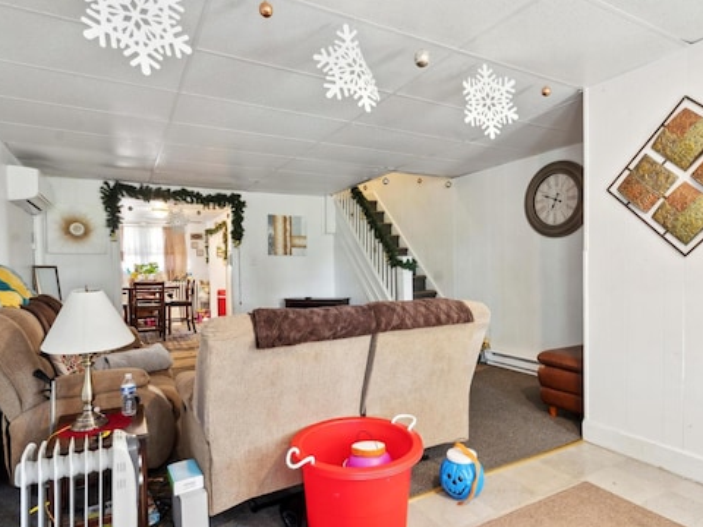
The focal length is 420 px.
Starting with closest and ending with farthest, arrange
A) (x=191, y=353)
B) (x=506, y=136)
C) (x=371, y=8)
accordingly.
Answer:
(x=371, y=8) < (x=506, y=136) < (x=191, y=353)

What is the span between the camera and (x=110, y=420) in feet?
6.79

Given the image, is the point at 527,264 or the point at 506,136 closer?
the point at 506,136

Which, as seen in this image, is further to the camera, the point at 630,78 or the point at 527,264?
the point at 527,264

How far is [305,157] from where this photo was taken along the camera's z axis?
4.49 meters

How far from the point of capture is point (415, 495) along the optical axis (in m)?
2.22

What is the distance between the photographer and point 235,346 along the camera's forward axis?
5.98 ft

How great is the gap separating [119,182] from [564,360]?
18.4ft

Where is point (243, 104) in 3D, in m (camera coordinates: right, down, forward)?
(-0.76, -1.13, 2.99)

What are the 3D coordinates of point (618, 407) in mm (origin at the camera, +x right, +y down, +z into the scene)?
(1734, 932, 2688)

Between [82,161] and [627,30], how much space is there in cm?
500

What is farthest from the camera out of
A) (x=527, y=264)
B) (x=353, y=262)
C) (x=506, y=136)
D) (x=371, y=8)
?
(x=353, y=262)

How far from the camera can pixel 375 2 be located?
6.05 feet

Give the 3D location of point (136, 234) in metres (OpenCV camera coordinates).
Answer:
(-5.80, -0.78, 11.65)

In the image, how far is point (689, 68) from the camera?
90.3 inches

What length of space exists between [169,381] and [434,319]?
1.89m

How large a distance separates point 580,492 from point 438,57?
2486 millimetres

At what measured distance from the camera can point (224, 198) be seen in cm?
634

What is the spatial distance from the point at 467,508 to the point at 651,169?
2.21 meters

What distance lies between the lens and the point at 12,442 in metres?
2.14

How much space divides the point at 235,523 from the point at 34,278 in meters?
4.48

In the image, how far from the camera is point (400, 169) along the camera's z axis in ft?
16.6

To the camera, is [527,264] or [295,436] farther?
[527,264]
